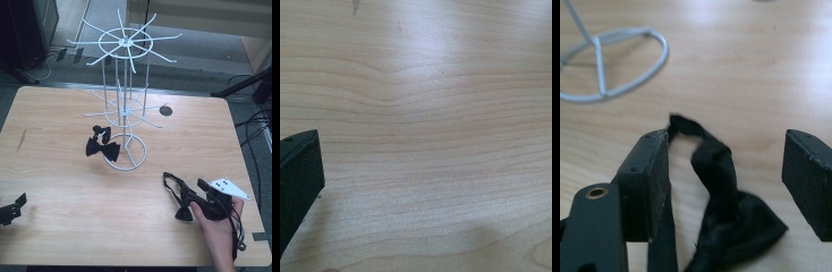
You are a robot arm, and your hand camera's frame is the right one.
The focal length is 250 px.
Comparing the spot at pixel (x=693, y=222) and the spot at pixel (x=598, y=103), the more distant object is the spot at pixel (x=598, y=103).
Comparing the spot at pixel (x=795, y=57) and the spot at pixel (x=712, y=229), the more distant object is the spot at pixel (x=795, y=57).
Comparing the spot at pixel (x=588, y=207) and the spot at pixel (x=814, y=143), the more distant object is the spot at pixel (x=814, y=143).
The 3D distance between the spot at pixel (x=712, y=229) and the spot at pixel (x=588, y=207) comes to 80 mm.
From the lens, the spot at pixel (x=585, y=131) is about 218 mm away.
The straight-line distance between the spot at pixel (x=795, y=57) and the spot at pixel (x=598, y=103) is 195 mm.
Measured point to point, the spot at pixel (x=814, y=143) and the spot at pixel (x=585, y=131) are 190 mm apart.
